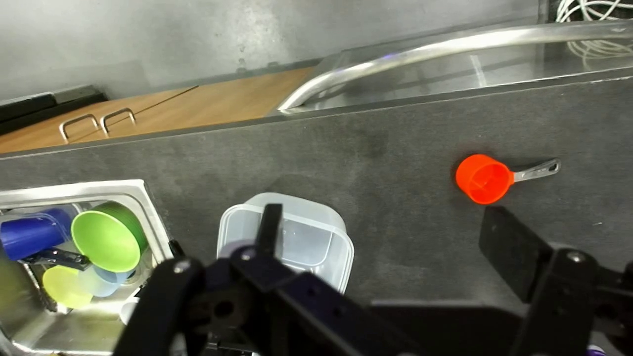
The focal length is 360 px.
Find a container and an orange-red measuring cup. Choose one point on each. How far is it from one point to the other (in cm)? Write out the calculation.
Container: pixel (317, 252), depth ≈ 55.5 cm
Orange-red measuring cup: pixel (484, 177), depth ≈ 42.8 cm
Difference across the image ≈ 22.8 cm
Depth difference = 55.5 - 42.8 = 12.7 cm
Distance = √(difference across the image² + depth difference²) = √(22.8² + 12.7²) = 26.1 cm
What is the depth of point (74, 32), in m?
1.384
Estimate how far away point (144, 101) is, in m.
1.134
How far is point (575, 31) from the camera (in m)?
0.449
